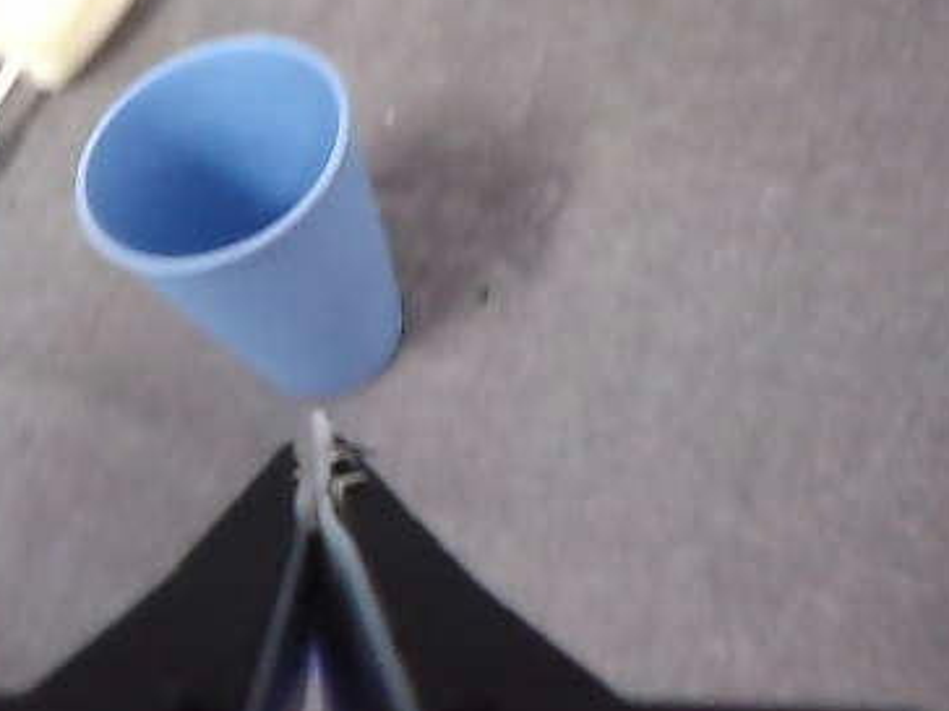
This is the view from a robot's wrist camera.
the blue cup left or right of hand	Left
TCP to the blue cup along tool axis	25.5cm
